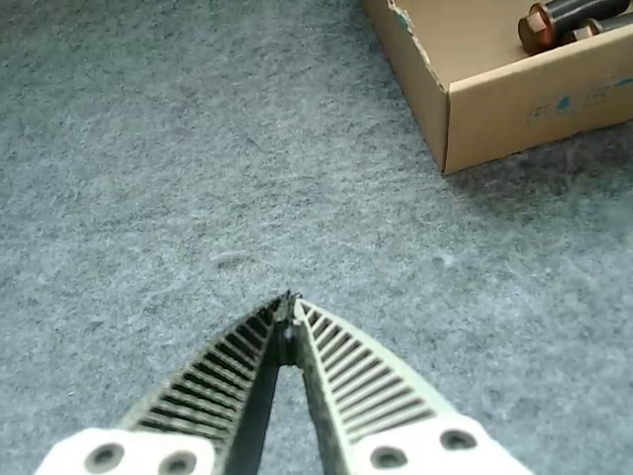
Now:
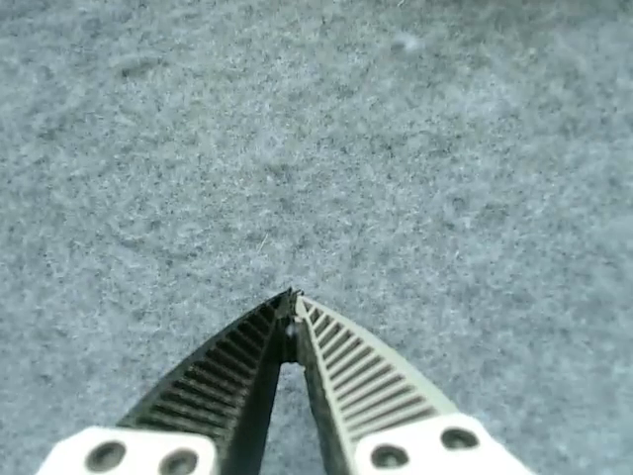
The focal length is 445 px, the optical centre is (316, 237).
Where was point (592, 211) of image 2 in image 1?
[616, 411]
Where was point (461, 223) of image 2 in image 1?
[498, 413]
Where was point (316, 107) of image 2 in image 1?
[370, 302]
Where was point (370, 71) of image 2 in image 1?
[415, 277]
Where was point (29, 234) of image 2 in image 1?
[120, 392]
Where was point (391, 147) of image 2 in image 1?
[433, 340]
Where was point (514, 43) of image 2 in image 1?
[533, 262]
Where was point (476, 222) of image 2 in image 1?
[512, 413]
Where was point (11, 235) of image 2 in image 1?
[105, 392]
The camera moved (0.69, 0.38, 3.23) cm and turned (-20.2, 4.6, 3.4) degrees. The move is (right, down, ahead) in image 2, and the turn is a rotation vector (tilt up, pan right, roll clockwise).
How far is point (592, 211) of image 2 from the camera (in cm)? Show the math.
Match in image 1: (616, 411)
Lens distortion: small
Corrected for the turn = (616, 411) rotated by (20.2, -4.6, -3.4) degrees = (555, 227)
Shift in x = 555 - 592 = -37 px
Pixels from centre = 555 - 316 = 239 px
Depth = (focal length · move right - pixels from centre · move ahead) / shift = (445 · 0.69 - 239 · 3.23) / (-37) = (307.05 - 771.97) / (-37) = -464.92 / (-37) = 12.6 cm
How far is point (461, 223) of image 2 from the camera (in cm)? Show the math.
Match in image 1: (498, 413)
Lens distortion: small
Corrected for the turn = (498, 413) rotated by (20.2, -4.6, -3.4) degrees = (452, 236)
Shift in y = 236 - 223 = 13 px
Pixels from centre = 236 - 237 = -1 px
Depth = (focal length · move down - pixels from centre · move ahead) / shift = (445 · 0.38 - (-1) · 3.23) / 13 = (169.1 - (-3.23)) / 13 = 172.33 / 13 = 13.3 cm
